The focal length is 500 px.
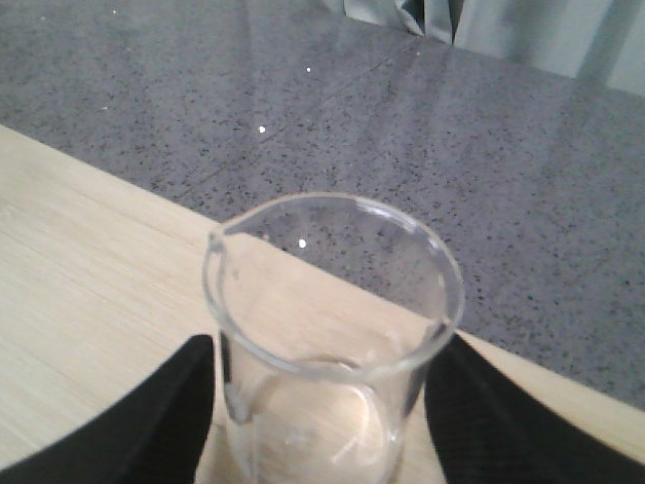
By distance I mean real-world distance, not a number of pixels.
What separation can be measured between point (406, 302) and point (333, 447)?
5.1 centimetres

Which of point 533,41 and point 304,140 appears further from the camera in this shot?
point 533,41

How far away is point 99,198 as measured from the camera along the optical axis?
0.667 ft

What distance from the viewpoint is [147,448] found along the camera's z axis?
72 mm

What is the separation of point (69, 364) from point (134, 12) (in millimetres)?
380

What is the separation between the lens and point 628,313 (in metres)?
0.204

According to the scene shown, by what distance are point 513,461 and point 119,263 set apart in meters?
0.146

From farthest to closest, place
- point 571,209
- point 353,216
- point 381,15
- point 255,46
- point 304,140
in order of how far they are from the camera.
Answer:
point 381,15, point 255,46, point 304,140, point 571,209, point 353,216

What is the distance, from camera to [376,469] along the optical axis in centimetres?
12.6

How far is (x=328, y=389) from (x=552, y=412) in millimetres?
63

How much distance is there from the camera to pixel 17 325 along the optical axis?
0.507 ft

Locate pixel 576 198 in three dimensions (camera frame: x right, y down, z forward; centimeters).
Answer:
(13.5, -2.3, 26.8)

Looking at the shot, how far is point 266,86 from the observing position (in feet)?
1.125

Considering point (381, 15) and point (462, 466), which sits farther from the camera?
point (381, 15)

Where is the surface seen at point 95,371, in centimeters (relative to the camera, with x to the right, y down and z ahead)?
(-6.4, 3.6, 14.4)

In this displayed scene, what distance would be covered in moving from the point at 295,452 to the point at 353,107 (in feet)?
0.823

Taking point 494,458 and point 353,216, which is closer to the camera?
point 494,458

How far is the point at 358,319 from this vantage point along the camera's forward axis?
160 millimetres

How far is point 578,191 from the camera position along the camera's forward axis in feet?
0.897

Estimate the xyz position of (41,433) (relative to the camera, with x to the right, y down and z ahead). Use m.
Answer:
(-0.071, 0.048, 0.130)

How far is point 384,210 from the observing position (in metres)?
0.114

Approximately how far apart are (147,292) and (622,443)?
147 mm

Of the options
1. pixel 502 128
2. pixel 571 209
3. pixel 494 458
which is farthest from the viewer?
pixel 502 128
